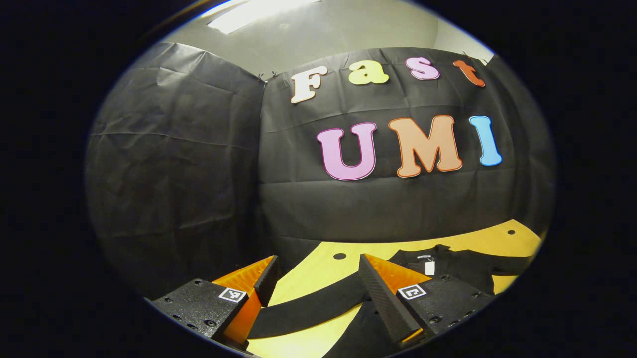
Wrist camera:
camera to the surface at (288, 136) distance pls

About 97.7 cm

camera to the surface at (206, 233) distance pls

About 52.3 cm

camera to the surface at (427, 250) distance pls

About 46.5 cm

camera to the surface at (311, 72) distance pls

About 95.4 cm

